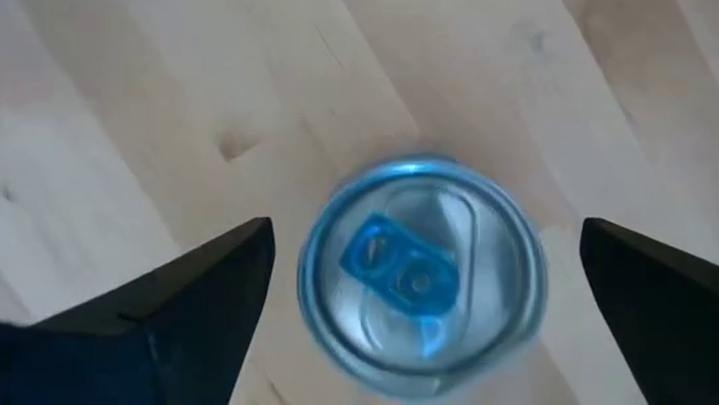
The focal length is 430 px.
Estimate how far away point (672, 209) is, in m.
0.215
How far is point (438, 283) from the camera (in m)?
0.201
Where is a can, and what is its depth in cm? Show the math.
Position in the image: (423, 281)
Edges: (350, 180), (485, 367)
Span in the image = sqrt((485 - 350)^2 + (367 - 180)^2) = 231 px
Physical span: about 11.6 cm
Distance = focal length * physical span / span in the image = 430 * 11.6 / 231 = 21.6 cm
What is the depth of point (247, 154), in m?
0.222
